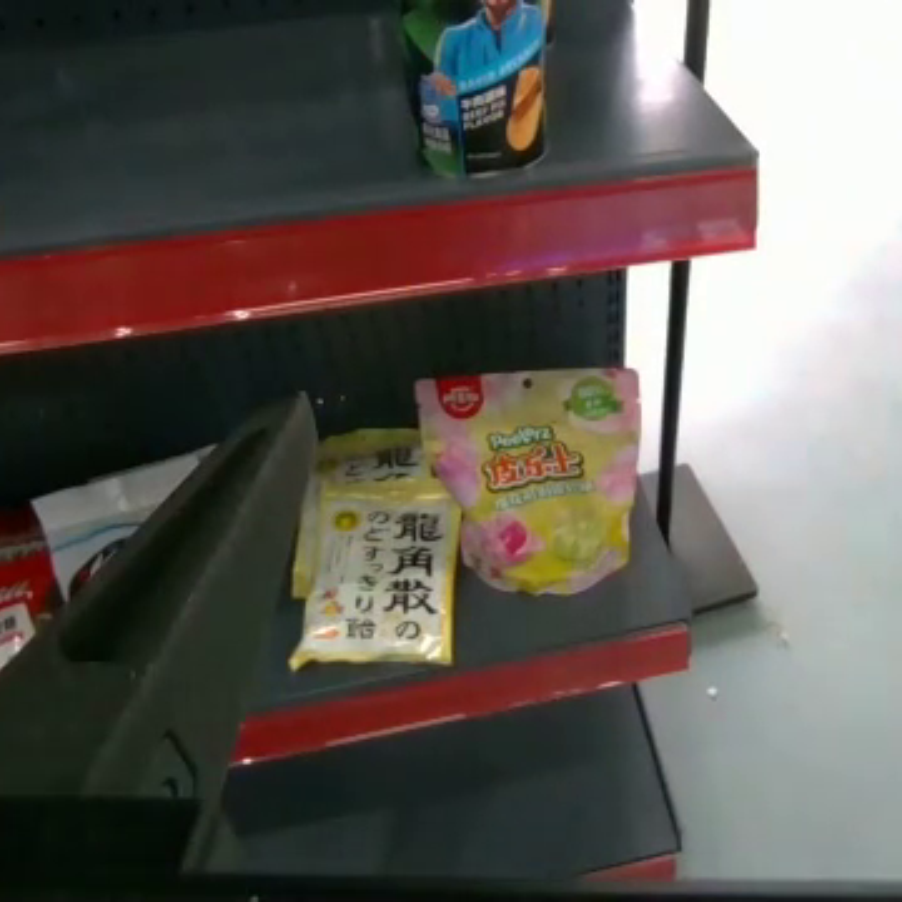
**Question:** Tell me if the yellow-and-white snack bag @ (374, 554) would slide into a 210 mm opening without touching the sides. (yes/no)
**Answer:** yes

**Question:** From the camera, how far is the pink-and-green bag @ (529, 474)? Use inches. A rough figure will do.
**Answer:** 26

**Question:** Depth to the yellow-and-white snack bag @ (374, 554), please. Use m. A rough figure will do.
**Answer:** 0.74

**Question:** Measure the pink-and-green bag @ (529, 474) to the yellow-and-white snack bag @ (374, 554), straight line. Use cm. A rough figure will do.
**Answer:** 17

